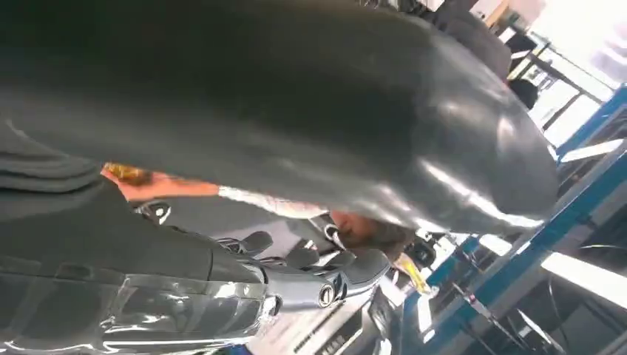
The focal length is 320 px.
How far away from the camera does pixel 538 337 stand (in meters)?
1.385

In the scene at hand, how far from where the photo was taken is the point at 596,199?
2.216m

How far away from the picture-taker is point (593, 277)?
66.97 inches

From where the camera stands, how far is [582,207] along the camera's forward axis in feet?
7.381
